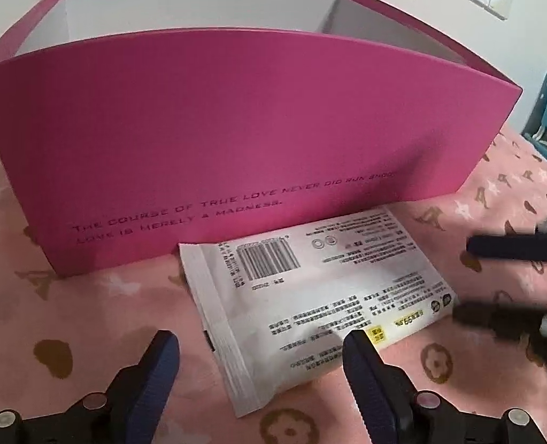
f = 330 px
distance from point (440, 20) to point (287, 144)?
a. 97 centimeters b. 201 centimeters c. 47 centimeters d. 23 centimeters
c

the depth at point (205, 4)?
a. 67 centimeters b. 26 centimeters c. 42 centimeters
b

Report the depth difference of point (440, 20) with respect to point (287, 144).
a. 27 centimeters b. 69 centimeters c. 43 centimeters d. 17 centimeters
a

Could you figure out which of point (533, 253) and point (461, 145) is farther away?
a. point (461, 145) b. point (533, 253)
a

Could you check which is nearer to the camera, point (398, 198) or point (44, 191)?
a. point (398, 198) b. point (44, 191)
b

